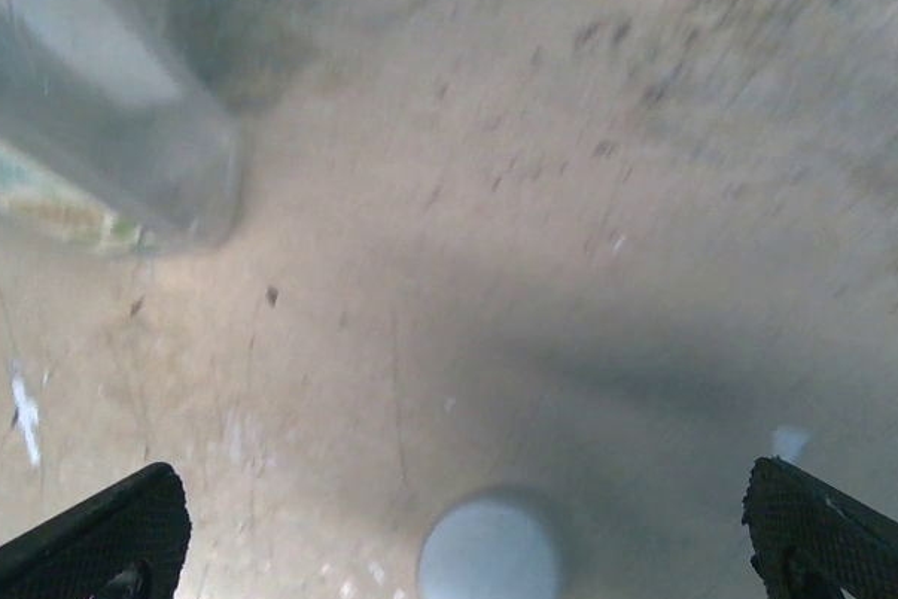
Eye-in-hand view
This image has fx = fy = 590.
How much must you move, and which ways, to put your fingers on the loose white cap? 0.7 cm to the right, 6.3 cm down, 3.4 cm forward.
